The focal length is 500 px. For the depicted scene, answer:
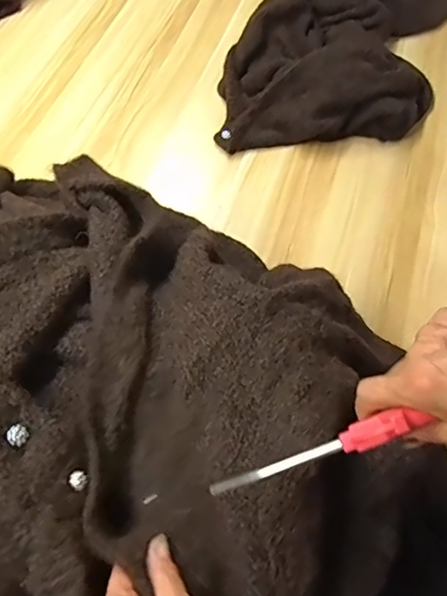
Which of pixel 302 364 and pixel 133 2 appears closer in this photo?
pixel 302 364

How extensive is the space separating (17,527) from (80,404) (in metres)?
0.095

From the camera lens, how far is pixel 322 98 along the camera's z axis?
784 mm

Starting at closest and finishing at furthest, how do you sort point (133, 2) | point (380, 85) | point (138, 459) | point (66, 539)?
point (66, 539) → point (138, 459) → point (380, 85) → point (133, 2)

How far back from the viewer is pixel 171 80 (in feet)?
2.958

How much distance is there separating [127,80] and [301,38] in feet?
1.052

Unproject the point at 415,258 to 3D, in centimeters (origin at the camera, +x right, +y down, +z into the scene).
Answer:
(29.2, -6.0, 74.5)

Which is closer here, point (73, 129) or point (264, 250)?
point (264, 250)

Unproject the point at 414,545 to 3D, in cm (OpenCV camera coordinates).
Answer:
(21.0, 26.9, 54.9)

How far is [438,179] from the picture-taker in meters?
0.805

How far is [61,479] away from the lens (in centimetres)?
38.3

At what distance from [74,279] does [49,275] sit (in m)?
0.022

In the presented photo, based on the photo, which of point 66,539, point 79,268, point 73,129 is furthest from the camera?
point 73,129

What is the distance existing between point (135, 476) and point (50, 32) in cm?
90.7

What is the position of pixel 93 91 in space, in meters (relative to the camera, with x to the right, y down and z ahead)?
(-0.236, -0.377, 0.921)

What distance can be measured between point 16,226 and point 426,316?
53.5 cm

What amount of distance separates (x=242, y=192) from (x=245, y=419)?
19.50 inches

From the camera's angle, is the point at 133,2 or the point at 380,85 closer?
the point at 380,85

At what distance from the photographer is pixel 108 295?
44.8cm

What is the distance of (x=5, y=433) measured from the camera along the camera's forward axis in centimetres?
38.2

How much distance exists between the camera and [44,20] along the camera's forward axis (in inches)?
39.04

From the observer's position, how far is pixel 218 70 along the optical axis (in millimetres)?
882

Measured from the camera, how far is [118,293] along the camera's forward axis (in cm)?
44.6
